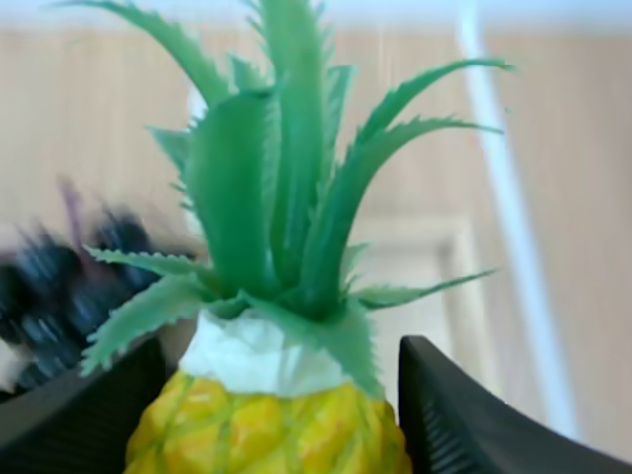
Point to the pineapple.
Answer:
(270, 445)

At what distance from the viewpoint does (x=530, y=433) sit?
75 mm

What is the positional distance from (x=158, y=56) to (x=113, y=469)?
34.0 cm

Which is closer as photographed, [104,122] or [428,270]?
[428,270]

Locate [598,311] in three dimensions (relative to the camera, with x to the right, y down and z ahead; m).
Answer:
(0.169, 0.045, 0.300)

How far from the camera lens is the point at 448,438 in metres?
0.085

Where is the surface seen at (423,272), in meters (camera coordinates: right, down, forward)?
(0.065, 0.021, 0.308)

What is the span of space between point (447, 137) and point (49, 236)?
0.865ft

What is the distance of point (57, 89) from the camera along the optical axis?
1.186 feet

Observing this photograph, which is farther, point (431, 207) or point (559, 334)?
point (431, 207)

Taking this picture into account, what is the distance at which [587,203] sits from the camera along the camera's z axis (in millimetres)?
336

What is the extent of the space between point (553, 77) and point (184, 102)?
0.281 metres

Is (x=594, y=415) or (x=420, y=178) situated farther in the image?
(x=420, y=178)

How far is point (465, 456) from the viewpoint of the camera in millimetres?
76

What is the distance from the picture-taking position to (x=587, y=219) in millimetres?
330

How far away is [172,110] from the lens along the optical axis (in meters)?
0.358

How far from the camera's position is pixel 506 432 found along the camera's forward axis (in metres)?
0.075

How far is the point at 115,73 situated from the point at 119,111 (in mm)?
36
